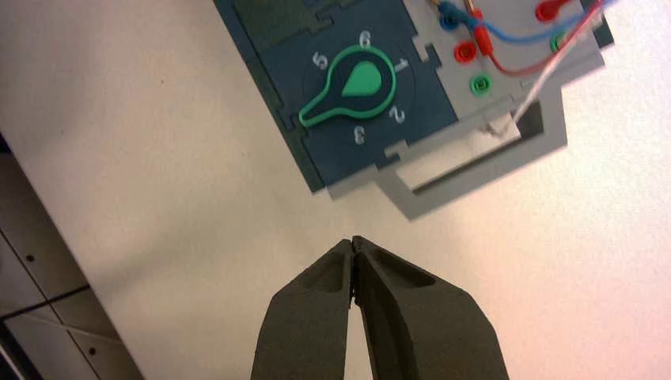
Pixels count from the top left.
Q: Find which of pixel (606, 210) and the knob at (352, 83) lies farther from the camera.
1: pixel (606, 210) 2: the knob at (352, 83)
A: 1: pixel (606, 210)
Q: distance the knob at (352, 83) and pixel (153, 166)
1: 1.9 inches 2: 8.9 inches 3: 19.5 inches 4: 4.1 inches
A: 2: 8.9 inches
Q: Distance of pixel (658, 174) from camera < 6 inches?
1: No 2: Yes
A: 1: No
